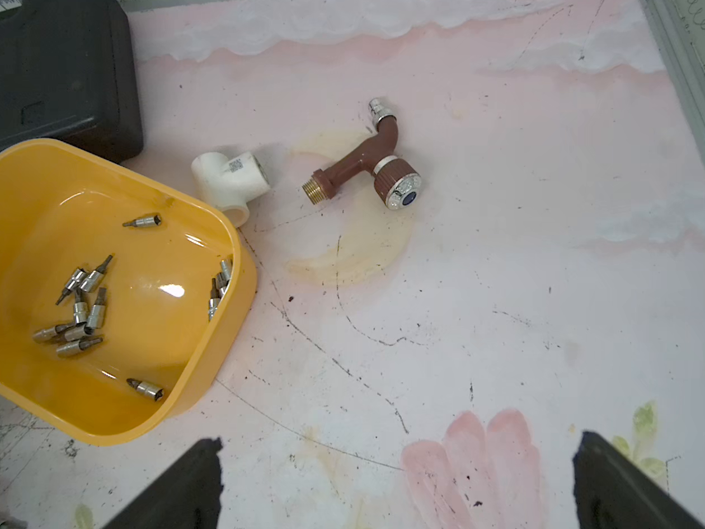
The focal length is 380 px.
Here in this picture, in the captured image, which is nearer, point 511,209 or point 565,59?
point 511,209

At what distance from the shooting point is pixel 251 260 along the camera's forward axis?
32.6 cm

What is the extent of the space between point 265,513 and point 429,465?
12.7 cm

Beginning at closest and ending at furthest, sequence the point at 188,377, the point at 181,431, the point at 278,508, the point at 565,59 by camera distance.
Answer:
1. the point at 188,377
2. the point at 278,508
3. the point at 181,431
4. the point at 565,59

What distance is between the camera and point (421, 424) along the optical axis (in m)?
0.297

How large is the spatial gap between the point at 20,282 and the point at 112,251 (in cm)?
8.3

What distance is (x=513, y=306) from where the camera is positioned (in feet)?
1.007

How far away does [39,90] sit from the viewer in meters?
0.355

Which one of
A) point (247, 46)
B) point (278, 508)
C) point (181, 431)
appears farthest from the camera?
point (247, 46)

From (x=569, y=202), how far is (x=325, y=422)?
0.276 metres

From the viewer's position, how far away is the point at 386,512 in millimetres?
287

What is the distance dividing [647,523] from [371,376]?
0.252 meters

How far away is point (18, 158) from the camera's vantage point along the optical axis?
0.344 m

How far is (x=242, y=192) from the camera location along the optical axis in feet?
1.121

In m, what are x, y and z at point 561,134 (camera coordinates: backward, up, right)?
(-0.338, 0.118, 0.204)

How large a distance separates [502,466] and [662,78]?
0.378 m

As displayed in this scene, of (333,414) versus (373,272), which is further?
(373,272)

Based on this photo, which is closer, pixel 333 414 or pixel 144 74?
pixel 333 414

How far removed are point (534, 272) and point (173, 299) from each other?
31.6cm

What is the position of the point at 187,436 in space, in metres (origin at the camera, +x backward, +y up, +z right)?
(-0.324, -0.126, -0.128)

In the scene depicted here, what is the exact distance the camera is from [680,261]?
293 mm

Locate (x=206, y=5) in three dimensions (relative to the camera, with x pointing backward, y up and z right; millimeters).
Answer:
(-444, 283, -167)

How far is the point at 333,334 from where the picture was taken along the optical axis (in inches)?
12.82
